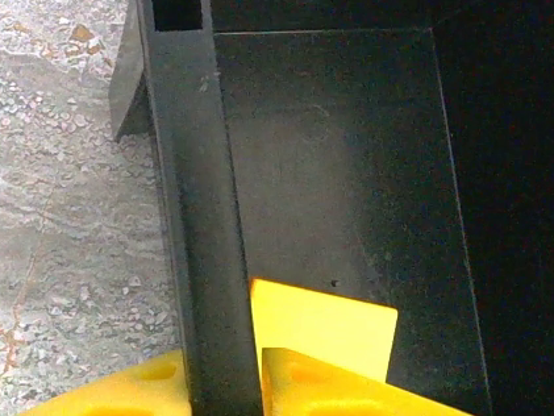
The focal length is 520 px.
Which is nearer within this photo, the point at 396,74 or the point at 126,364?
the point at 126,364

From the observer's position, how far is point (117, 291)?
140mm

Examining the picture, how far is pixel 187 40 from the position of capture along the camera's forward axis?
59 mm

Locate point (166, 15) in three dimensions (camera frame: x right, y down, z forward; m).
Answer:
(-0.014, -0.024, 0.061)

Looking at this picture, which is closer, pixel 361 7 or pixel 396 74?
pixel 361 7

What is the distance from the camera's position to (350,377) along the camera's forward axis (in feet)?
0.260

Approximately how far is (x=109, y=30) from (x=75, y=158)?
1.51 inches

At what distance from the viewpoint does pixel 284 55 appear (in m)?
0.157

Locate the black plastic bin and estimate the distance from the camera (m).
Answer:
(194,195), 0.059 m

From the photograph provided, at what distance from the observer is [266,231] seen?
151 millimetres

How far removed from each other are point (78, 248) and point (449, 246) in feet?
0.372

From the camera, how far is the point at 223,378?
61 mm

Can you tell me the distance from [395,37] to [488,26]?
28 millimetres

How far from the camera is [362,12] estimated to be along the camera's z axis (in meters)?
0.153

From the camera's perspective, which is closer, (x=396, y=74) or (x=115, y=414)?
(x=115, y=414)

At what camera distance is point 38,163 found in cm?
13.4

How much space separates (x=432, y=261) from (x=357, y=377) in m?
0.095

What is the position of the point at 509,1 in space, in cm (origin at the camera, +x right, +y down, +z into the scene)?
(6.5, -5.7, 14.7)
